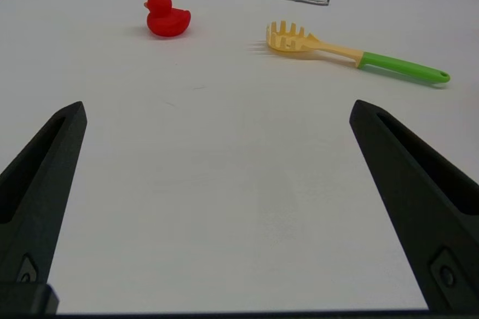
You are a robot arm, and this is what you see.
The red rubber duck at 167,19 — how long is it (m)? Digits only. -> 0.05
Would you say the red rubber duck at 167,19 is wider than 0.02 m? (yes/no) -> Yes.
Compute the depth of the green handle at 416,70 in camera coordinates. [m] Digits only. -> 0.32
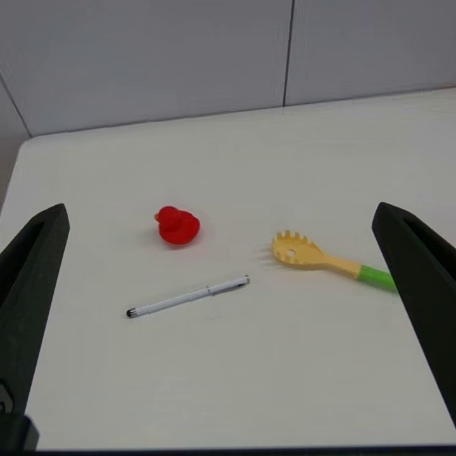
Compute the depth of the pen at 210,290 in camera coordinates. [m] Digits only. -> 0.45
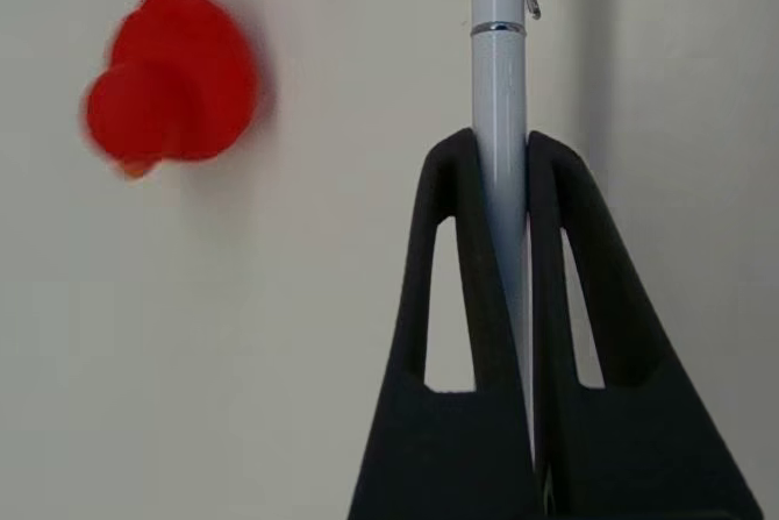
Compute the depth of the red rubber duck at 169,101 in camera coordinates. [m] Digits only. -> 0.20
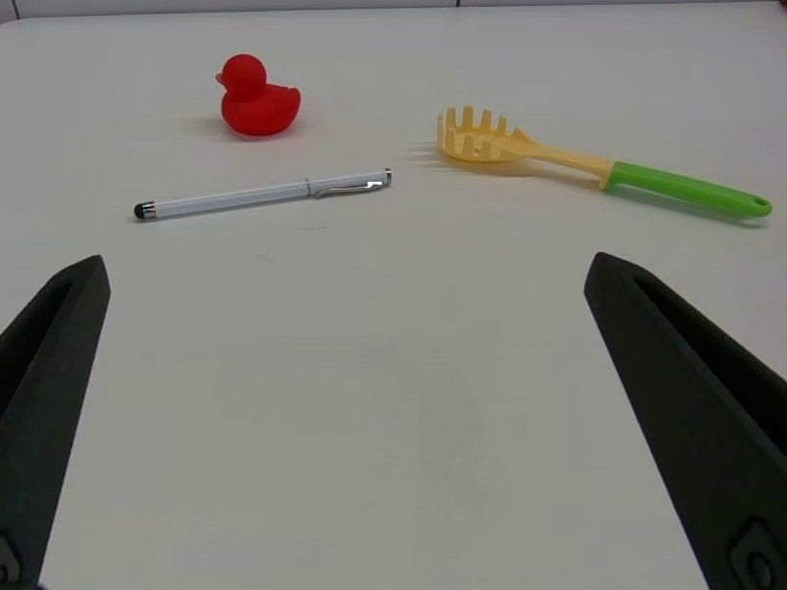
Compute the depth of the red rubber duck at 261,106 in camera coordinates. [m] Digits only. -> 0.39
